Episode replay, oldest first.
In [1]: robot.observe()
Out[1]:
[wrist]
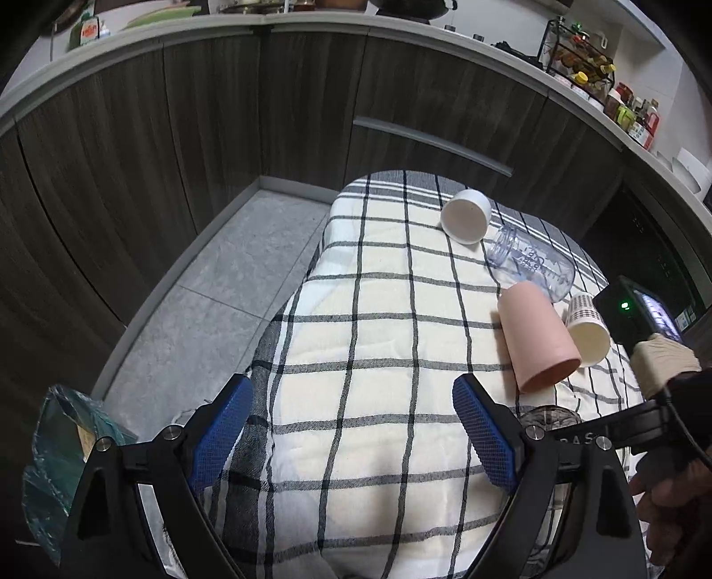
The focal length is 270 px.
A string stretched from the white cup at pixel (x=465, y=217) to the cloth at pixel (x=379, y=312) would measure 19 cm.
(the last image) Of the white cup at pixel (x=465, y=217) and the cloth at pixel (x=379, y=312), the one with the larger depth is the white cup.
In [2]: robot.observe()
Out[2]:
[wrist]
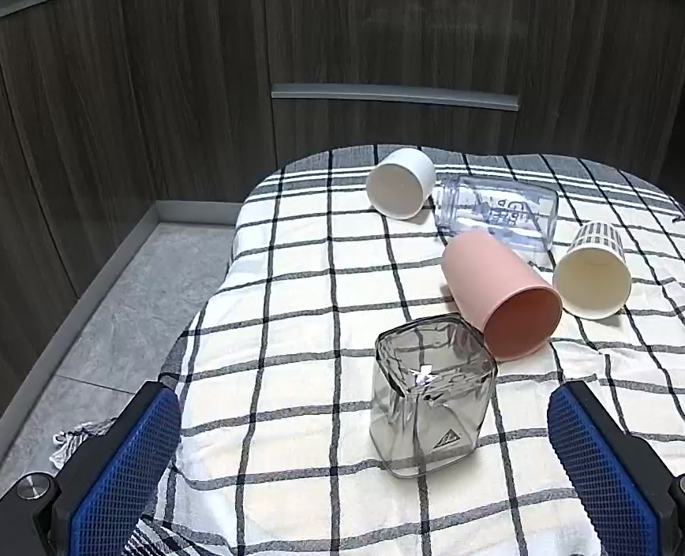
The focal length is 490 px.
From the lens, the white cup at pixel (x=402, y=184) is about 51 cm away.
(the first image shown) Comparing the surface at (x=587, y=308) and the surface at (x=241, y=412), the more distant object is the surface at (x=587, y=308).
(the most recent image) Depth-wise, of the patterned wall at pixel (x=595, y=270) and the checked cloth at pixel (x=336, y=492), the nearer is the checked cloth.
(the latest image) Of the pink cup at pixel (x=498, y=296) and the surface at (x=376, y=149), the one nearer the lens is the pink cup at pixel (x=498, y=296).
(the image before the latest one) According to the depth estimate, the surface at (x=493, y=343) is 27 cm from the camera.
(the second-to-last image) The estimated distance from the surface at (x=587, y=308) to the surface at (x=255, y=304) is 83 cm.
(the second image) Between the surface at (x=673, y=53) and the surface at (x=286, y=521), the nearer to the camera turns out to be the surface at (x=286, y=521).
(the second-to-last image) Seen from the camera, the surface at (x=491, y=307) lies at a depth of 30 cm.
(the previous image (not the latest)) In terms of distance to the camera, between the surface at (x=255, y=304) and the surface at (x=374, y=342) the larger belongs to the surface at (x=255, y=304).
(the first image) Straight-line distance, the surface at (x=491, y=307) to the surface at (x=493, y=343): 5 cm.
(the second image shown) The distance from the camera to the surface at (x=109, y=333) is 107 cm.
